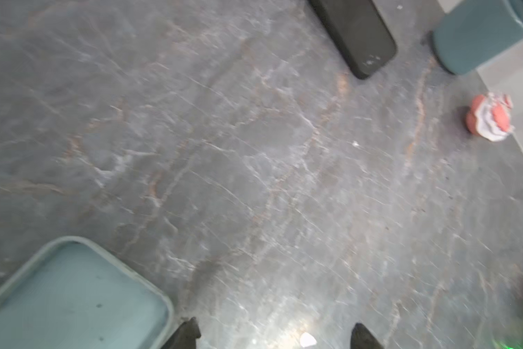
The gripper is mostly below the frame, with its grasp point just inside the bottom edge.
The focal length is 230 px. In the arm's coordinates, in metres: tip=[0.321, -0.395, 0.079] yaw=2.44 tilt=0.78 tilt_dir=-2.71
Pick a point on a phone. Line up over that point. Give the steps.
Phone: pixel (350, 18)
Going straight down, the gripper lands at: (232, 303)
Offset right in the picture ≈ 0.107 m
Offset up in the picture ≈ 0.249 m
Picture right, in the arm's axes = (cos(yaw), sin(yaw)) = (cos(2.44), sin(2.44)) = (-0.764, 0.645)
Picture up, in the arm's axes = (-sin(yaw), cos(yaw)) = (-0.645, -0.764)
Move = offset right × picture right + offset up × picture up = 0.107 × (-0.764, 0.645) + 0.249 × (-0.645, -0.764) = (-0.242, -0.121) m
Target = tip + move = (0.321, -0.395) + (-0.242, -0.121) = (0.079, -0.516) m
Distance to move = √((-0.242)² + (-0.121)²) = 0.271 m
Lined up before moving (within 0.02 m)? 0.271 ≥ 0.02, so no
